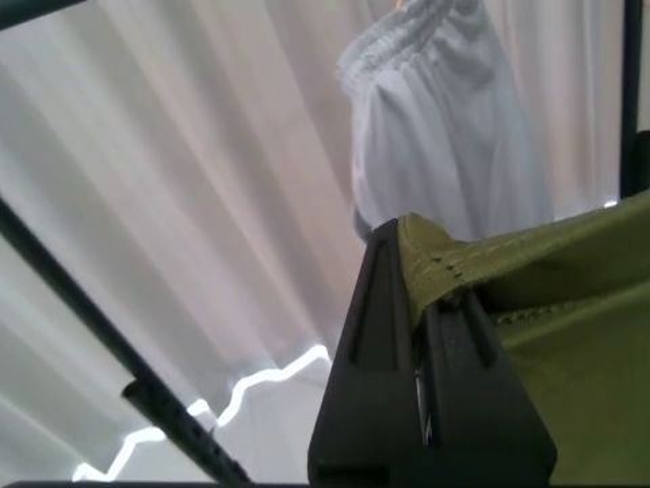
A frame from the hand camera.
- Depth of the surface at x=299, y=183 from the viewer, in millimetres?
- Approx. 1185 millimetres
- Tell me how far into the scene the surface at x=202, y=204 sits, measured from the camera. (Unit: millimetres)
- Approx. 1144 millimetres
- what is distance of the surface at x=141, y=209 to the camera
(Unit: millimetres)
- Approx. 1112 millimetres
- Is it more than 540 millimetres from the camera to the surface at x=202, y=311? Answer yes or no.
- Yes
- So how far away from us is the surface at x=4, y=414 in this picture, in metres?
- Approx. 1.265 metres
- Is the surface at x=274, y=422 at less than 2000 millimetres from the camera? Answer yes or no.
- Yes
